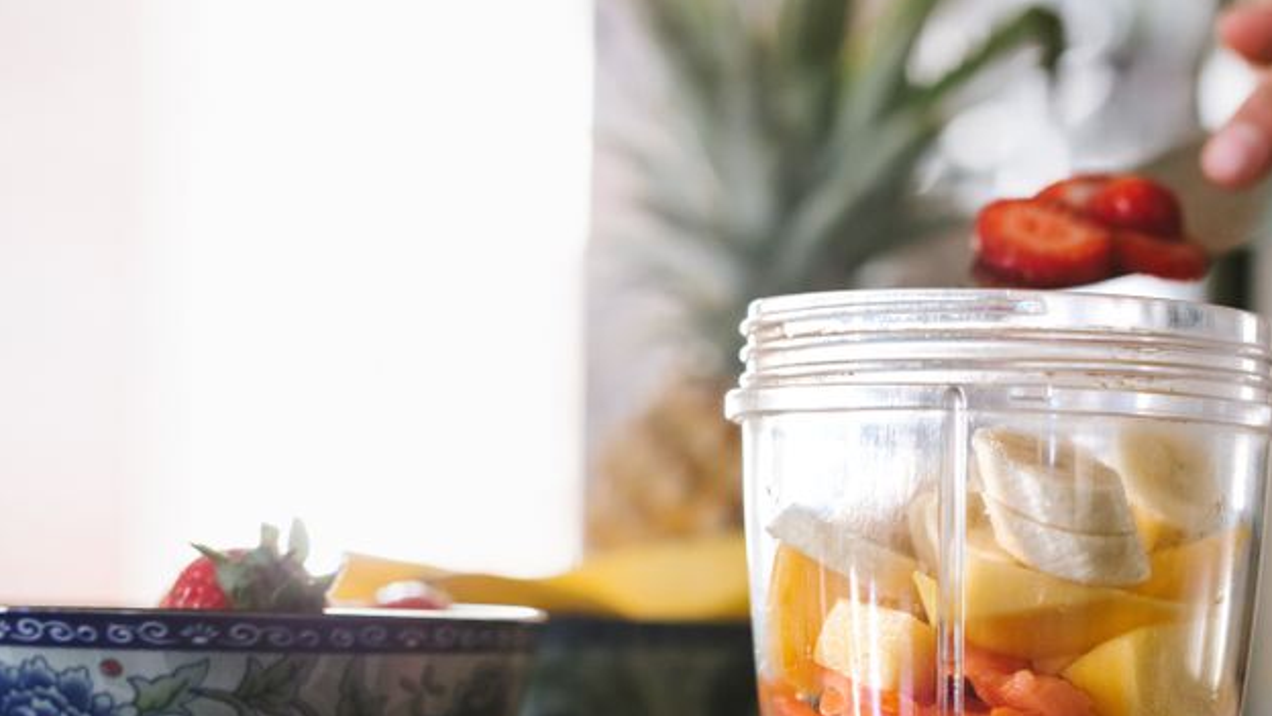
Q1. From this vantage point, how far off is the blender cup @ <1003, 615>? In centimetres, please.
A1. 52.3cm

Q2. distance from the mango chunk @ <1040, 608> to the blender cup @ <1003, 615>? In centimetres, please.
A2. 0.6cm

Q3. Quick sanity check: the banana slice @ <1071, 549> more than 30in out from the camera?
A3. No

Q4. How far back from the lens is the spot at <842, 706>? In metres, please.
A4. 0.539m

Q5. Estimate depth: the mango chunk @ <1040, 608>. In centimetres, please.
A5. 52.3cm

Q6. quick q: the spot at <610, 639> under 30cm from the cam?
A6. No

